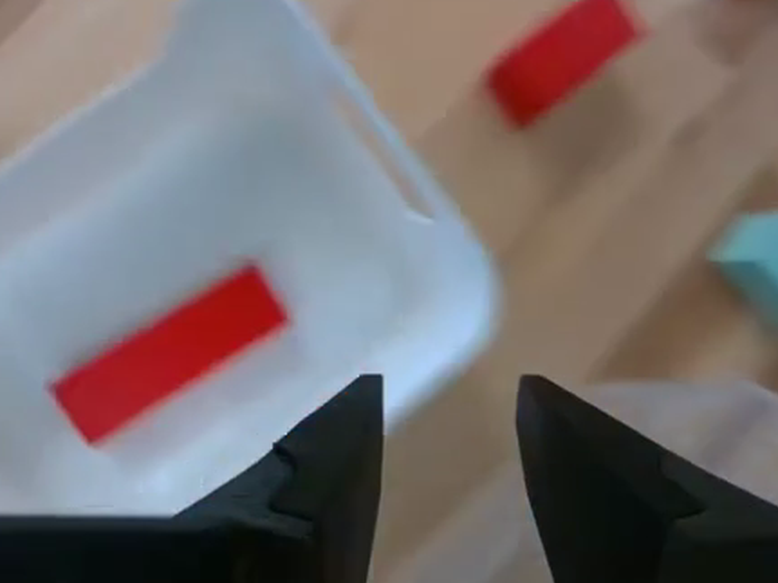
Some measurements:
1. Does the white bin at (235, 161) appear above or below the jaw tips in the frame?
Above.
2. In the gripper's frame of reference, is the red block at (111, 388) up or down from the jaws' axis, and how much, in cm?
5.8 centimetres down.
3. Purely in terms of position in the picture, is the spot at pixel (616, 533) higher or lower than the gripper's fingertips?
Lower.
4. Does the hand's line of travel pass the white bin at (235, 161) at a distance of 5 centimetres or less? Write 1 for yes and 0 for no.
0
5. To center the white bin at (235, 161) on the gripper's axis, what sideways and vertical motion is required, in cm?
8.4 centimetres left and 2.7 centimetres up.
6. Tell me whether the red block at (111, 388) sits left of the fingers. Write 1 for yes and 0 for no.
1
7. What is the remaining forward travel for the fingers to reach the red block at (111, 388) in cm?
About 11.3 centimetres.
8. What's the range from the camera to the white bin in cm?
About 24.9 centimetres.
